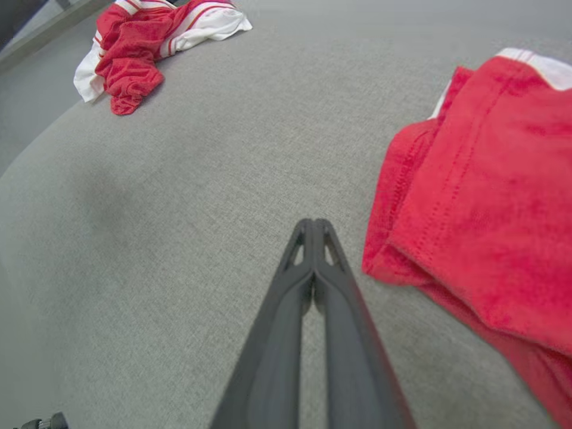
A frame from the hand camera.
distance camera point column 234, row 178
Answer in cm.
23.5 cm
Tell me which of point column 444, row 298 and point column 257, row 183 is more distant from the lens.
point column 257, row 183
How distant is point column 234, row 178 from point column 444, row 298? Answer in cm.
17.0 cm
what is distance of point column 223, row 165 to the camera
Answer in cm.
24.7 cm
